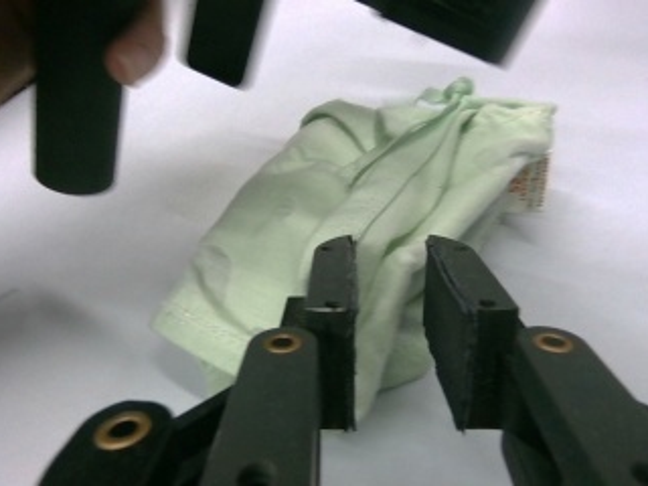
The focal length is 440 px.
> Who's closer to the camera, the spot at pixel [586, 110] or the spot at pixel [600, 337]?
the spot at pixel [600, 337]
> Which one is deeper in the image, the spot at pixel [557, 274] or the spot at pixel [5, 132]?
the spot at pixel [5, 132]
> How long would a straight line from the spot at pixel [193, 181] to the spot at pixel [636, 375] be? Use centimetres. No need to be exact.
about 19 cm
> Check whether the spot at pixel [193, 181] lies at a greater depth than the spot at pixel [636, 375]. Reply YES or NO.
YES
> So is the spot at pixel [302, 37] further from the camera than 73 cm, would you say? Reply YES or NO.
NO
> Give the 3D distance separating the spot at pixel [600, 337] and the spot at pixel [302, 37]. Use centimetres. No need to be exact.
about 26 cm
